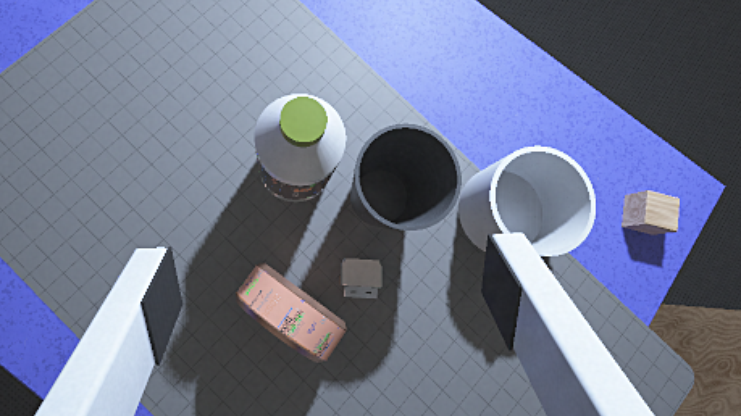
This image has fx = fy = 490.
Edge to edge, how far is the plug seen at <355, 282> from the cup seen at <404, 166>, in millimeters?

about 29 mm

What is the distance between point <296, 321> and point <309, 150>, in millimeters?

about 117 mm

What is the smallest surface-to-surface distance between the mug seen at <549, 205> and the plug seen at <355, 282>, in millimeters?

about 85 mm

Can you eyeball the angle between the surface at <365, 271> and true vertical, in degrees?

about 89°

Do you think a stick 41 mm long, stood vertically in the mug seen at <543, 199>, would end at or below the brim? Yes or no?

yes

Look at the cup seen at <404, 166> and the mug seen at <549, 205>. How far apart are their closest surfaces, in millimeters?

about 36 mm

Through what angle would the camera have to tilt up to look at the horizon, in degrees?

about 77°

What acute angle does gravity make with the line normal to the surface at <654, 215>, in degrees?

about 2°

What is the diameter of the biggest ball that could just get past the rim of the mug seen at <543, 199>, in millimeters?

about 79 mm

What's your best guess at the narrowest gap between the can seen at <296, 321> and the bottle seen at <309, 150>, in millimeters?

about 58 mm

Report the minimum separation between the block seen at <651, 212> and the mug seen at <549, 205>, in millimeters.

about 76 mm

